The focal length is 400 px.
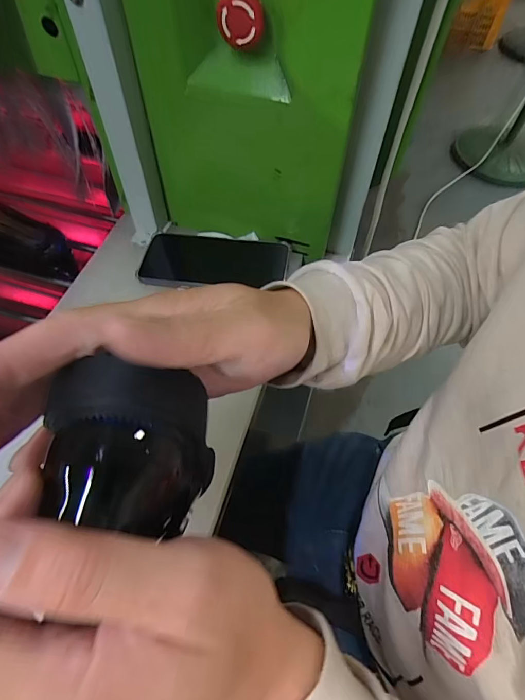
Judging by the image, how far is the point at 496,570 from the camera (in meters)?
0.256

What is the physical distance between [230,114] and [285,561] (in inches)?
19.23

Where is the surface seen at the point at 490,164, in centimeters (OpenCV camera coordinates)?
(96.5, -78.4, 171.1)

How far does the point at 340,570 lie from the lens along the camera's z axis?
40.4 cm

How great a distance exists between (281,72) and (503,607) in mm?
425

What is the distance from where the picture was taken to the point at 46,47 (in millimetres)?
367

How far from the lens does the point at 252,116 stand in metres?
0.352

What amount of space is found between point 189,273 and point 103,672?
1.390 ft

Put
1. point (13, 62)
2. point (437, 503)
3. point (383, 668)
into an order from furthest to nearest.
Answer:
point (13, 62) → point (383, 668) → point (437, 503)

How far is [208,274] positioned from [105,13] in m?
0.255

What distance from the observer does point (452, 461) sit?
29.4cm

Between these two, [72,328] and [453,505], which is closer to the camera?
[72,328]

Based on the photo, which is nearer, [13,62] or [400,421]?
[13,62]

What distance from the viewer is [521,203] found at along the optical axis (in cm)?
30.9

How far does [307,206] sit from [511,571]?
0.361 meters

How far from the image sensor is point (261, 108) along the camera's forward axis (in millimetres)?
346

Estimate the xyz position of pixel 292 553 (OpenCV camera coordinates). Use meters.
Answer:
(0.037, 0.246, 0.490)

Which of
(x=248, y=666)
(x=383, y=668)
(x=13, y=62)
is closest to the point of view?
(x=248, y=666)

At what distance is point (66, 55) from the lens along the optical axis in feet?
1.204

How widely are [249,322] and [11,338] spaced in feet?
0.301

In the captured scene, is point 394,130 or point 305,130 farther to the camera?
point 394,130

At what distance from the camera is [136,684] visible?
0.119 m

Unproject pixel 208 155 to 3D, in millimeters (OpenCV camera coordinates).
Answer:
(-56, -201, 418)
